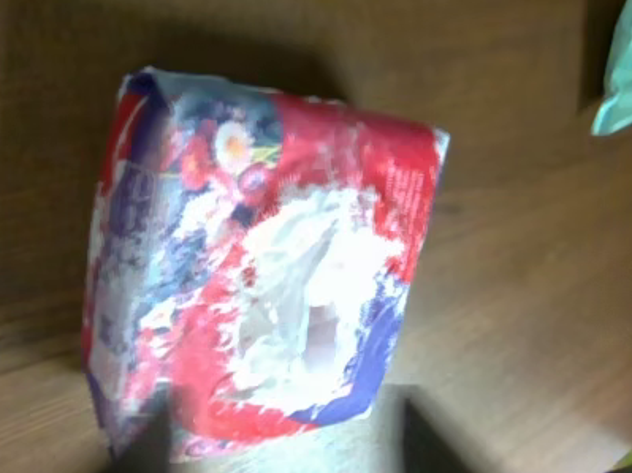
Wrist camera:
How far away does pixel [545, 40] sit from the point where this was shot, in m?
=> That's 0.304 m.
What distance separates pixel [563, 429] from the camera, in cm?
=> The depth is 48.2 cm.
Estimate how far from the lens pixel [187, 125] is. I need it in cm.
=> It's 12.9 cm away.
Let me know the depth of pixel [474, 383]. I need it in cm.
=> Close to 37.3 cm.
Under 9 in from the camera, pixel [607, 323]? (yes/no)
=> No.
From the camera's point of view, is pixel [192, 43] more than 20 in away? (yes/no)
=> No.
